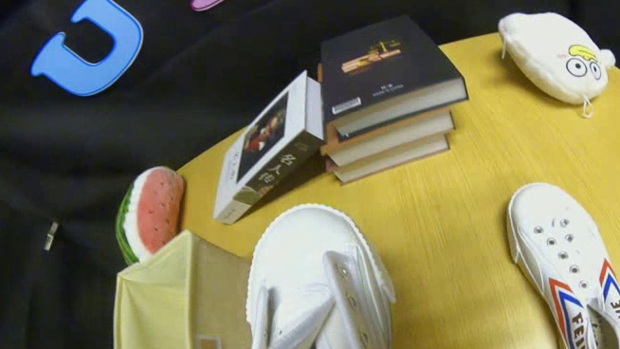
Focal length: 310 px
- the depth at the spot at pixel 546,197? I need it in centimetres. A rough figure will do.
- 24 cm
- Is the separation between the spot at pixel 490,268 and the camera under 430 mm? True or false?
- true
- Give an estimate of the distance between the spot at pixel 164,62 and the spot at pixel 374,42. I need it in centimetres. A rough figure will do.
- 50 cm
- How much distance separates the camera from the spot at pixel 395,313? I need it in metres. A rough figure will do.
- 0.30 m
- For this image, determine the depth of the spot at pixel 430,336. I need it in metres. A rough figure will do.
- 0.26 m
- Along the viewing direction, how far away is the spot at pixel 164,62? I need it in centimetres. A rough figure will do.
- 65 cm
